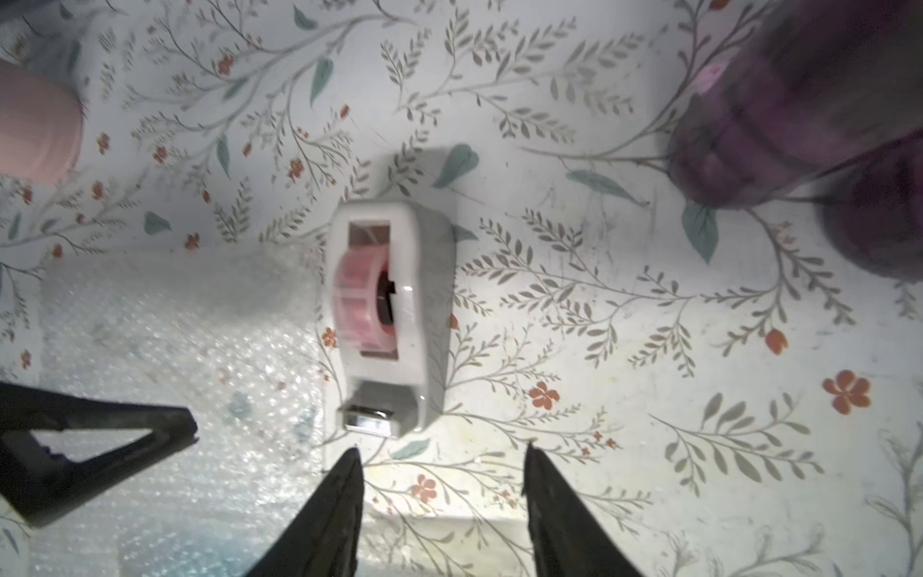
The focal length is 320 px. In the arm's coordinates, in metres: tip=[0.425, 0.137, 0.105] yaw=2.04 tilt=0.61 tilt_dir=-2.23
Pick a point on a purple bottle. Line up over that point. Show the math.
Purple bottle: pixel (818, 93)
Going straight down, the gripper lands at: (496, 392)
Gap right in the image ≈ 0.100 m
Gap up in the image ≈ 0.100 m
Image right, in the arm's axes = (cos(yaw), sin(yaw)) = (cos(2.04), sin(2.04)) = (-0.452, 0.892)
Image up, in the arm's axes = (-sin(yaw), cos(yaw)) = (-0.892, -0.452)
Move = gap right × image right + gap up × image up = 0.100 × (-0.452, 0.892) + 0.100 × (-0.892, -0.452) = (-0.134, 0.044) m
New position = tip + move = (0.425, 0.137) + (-0.134, 0.044) = (0.291, 0.181) m
Distance to move = √((-0.134)² + 0.044²) = 0.141 m
Lined up before moving (within 0.02 m)? 0.141 ≥ 0.02, so no
